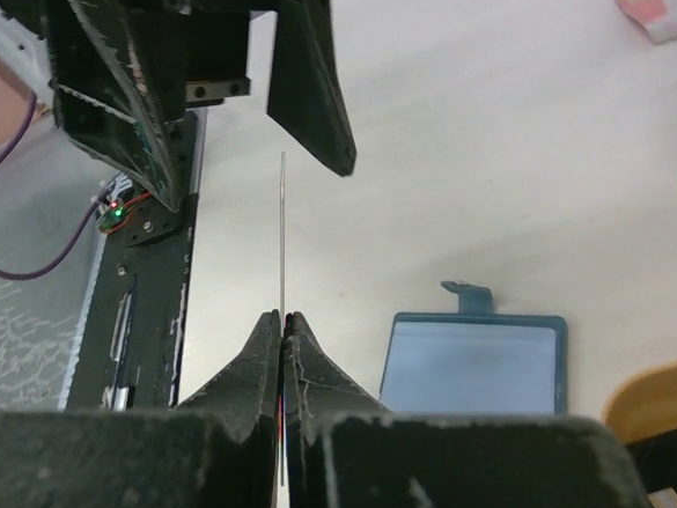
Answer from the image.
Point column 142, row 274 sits 47.6 centimetres from the camera.
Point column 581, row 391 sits 28.2 centimetres from the camera.
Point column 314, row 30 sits 22.4 centimetres from the camera.
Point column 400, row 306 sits 35.3 centimetres from the camera.
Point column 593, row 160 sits 36.3 centimetres from the camera.
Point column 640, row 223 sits 32.5 centimetres from the camera.
